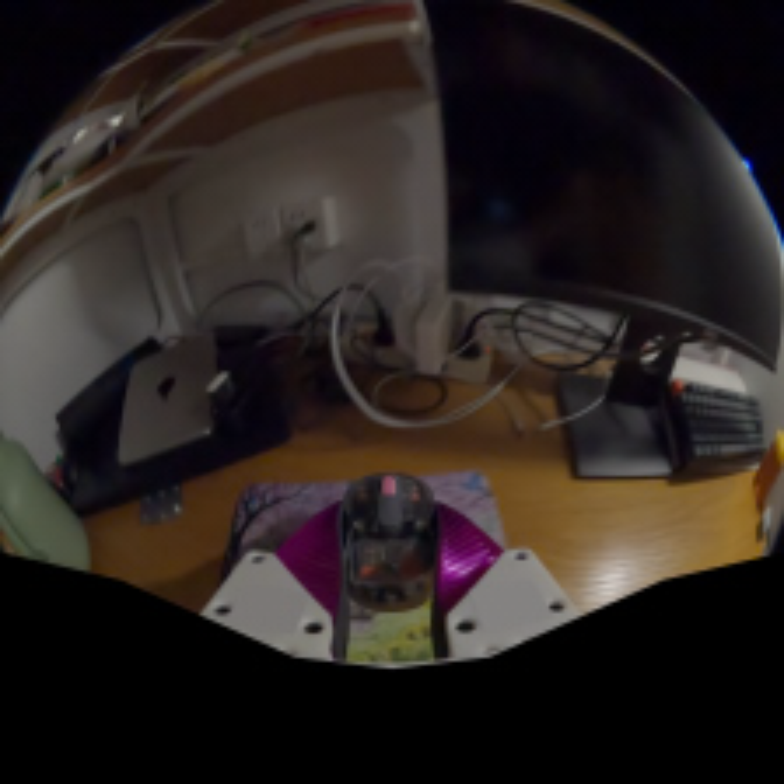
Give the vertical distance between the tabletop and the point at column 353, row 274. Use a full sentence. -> The point at column 353, row 274 is 4.5 inches above the tabletop.
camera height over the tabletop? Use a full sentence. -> The camera is 10.4 inches above the tabletop.
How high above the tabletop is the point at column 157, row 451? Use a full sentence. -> Relative to the tabletop, the height of the point at column 157, row 451 is 1.8 inches.
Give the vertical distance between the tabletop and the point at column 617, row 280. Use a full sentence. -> The point at column 617, row 280 is 8.3 inches above the tabletop.
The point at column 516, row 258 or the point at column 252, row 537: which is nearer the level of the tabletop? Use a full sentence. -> Of the point at column 516, row 258 and the point at column 252, row 537, the point at column 252, row 537 is lower.
